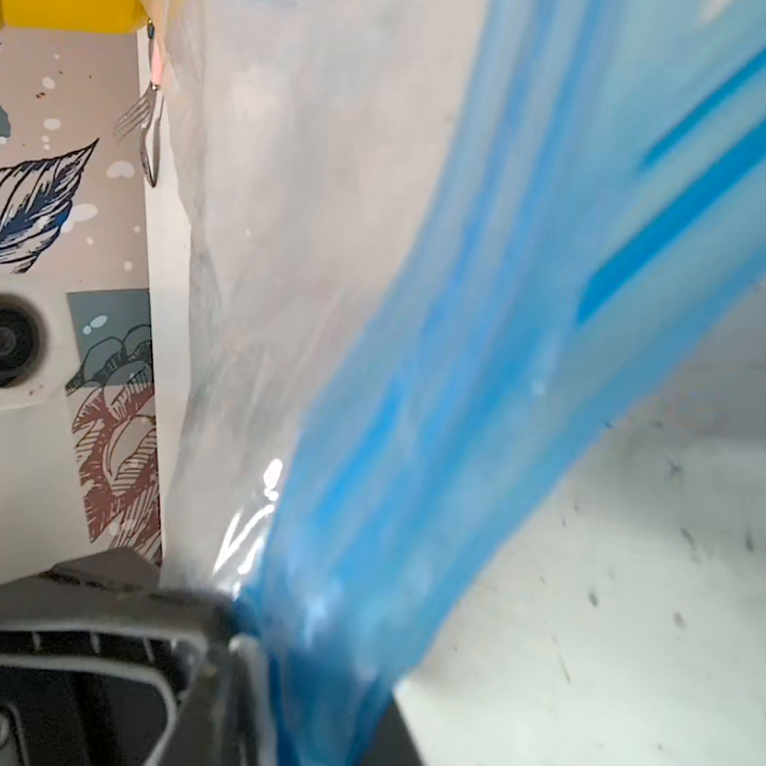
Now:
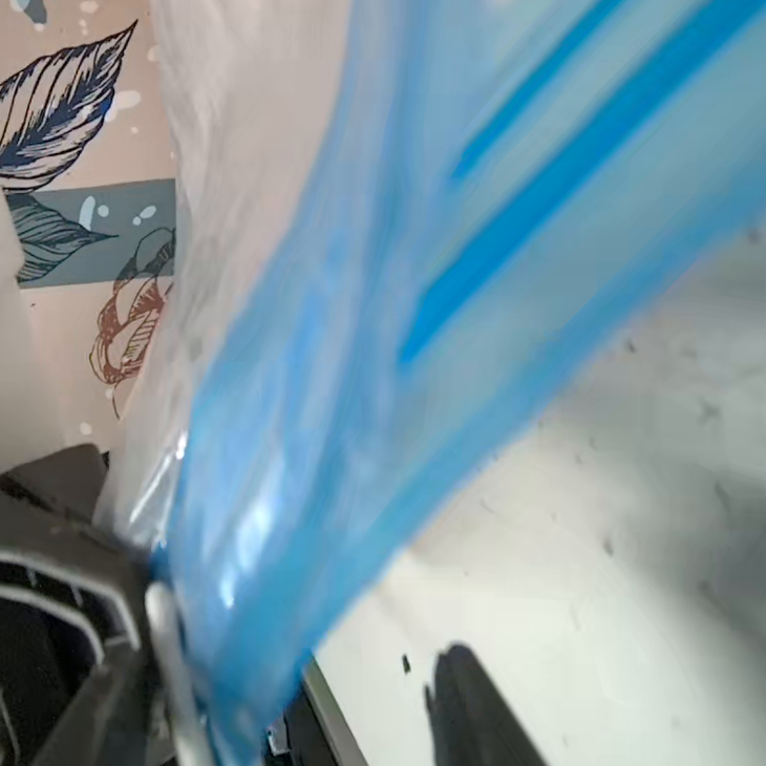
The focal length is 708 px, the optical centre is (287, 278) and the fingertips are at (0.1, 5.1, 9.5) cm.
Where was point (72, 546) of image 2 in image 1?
[144, 605]
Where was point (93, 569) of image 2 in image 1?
[171, 619]
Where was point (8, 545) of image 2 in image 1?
[72, 614]
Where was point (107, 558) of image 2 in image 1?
[185, 610]
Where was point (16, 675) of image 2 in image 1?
out of view
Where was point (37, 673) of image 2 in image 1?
out of view
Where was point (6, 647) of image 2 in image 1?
[44, 743]
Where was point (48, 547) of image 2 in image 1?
[117, 609]
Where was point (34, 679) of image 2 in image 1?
out of view
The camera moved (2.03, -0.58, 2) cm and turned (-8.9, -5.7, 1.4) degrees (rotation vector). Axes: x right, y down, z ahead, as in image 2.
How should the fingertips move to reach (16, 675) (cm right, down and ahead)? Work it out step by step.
Match in image 1: out of view, so can't triangulate
Estimated depth ≈ 13.8 cm
Right of the camera ≈ -5.3 cm
Down from the camera ≈ 7.2 cm
Offset = (right, down, depth) − fingertips = (-5.3, 7.2, 13.8) − (0.1, 5.1, 9.5) = (-5.4, 2.1, 4.3) cm
Is that point where the fingertips would close? no
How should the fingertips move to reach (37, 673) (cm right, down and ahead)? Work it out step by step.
Match in image 1: out of view, so can't triangulate
Estimated depth ≈ 13.9 cm
Right of the camera ≈ -4.9 cm
Down from the camera ≈ 7.2 cm
Offset = (right, down, depth) − fingertips = (-4.9, 7.2, 13.9) − (0.1, 5.1, 9.5) = (-5.0, 2.1, 4.4) cm
Is that point where the fingertips would close? no
